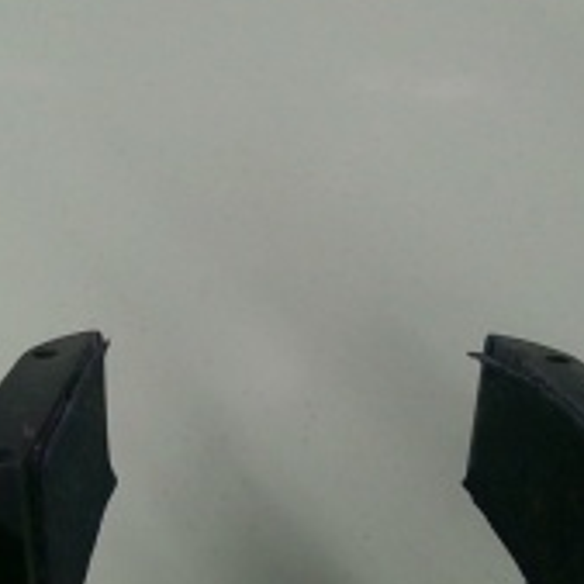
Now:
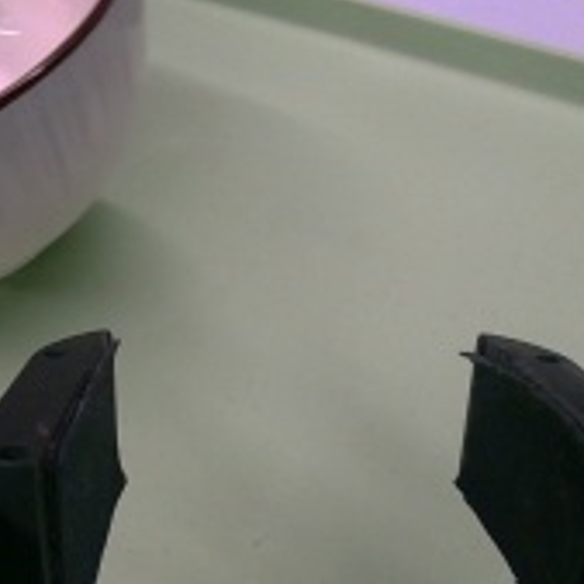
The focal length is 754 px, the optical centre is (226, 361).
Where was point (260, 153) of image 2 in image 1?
[551, 132]
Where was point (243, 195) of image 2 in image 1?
[524, 178]
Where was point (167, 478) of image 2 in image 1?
[397, 501]
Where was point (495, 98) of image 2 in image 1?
out of view
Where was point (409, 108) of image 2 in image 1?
out of view
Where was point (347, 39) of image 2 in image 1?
out of view
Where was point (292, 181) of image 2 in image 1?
out of view
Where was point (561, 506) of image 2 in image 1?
on the gripper
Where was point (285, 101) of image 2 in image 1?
out of view
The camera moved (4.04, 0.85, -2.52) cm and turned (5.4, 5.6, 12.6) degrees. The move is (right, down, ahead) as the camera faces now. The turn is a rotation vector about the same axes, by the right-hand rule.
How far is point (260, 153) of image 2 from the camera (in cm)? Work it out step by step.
Match in image 1: (551, 132)
Lens distortion: small
Corrected for the turn = (551, 132) rotated by (-5.4, -5.6, -12.6) degrees = (414, 160)
Disparity in x = 414 - 260 = 154 px
Pixels from centre = 414 - 226 = 188 px
Depth = (focal length * move right - pixels from centre * move ahead) / disparity = (754 * 4.04 - 188 * (-2.52)) / 154 = (3046.16 - (-473.76)) / 154 = 3519.92 / 154 = 22.9 cm
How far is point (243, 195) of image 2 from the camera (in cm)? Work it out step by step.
Match in image 1: (524, 178)
Lens distortion: small
Corrected for the turn = (524, 178) rotated by (-5.4, -5.6, -12.6) degrees = (400, 206)
Disparity in x = 400 - 243 = 157 px
Pixels from centre = 400 - 226 = 174 px
Depth = (focal length * move right - pixels from centre * move ahead) / disparity = (754 * 4.04 - 174 * (-2.52)) / 157 = (3046.16 - (-438.48)) / 157 = 3484.64 / 157 = 22.2 cm
